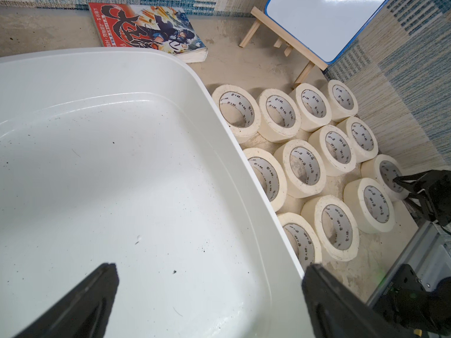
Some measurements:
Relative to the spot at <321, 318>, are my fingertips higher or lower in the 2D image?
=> higher
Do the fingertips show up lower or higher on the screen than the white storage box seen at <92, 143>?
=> lower
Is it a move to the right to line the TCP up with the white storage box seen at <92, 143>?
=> no
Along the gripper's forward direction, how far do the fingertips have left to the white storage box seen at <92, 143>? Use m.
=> 0.22
